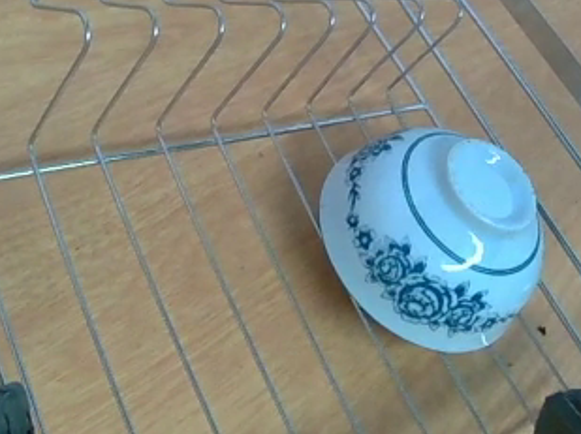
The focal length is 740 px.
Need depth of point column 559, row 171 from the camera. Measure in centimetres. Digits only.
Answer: 50.6
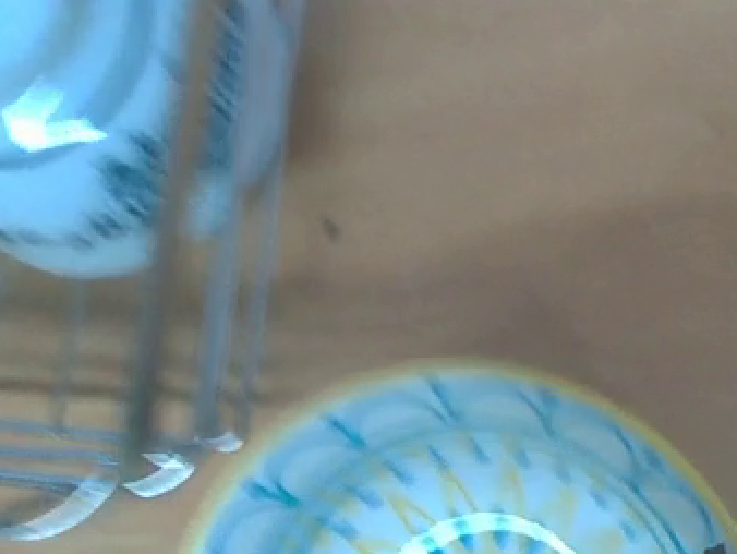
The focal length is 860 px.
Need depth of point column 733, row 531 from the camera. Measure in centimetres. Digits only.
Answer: 15.3
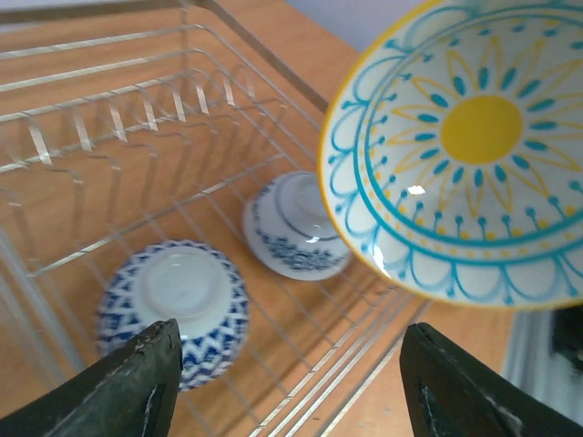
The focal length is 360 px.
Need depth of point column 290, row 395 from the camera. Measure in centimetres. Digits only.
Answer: 29.9
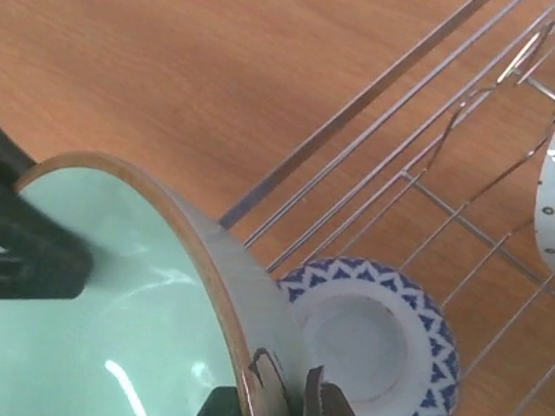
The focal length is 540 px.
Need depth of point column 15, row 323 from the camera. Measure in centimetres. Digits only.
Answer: 15.4
